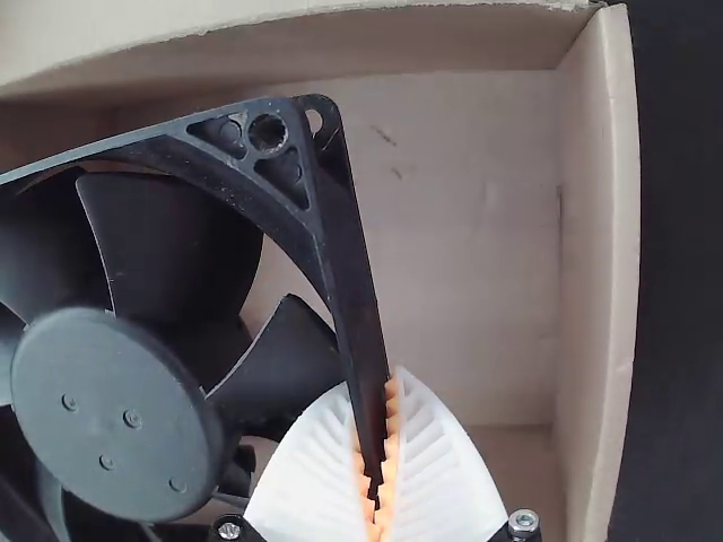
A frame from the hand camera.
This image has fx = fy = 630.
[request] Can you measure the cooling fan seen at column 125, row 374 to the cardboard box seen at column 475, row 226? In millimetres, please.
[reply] around 124 mm
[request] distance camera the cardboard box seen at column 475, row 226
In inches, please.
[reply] around 8.0 in
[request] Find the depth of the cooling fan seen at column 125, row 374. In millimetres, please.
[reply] around 120 mm
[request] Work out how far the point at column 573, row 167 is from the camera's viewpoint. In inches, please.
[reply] around 6.5 in
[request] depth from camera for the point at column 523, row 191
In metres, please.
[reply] around 0.197 m
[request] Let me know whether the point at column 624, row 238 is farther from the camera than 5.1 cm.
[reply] yes
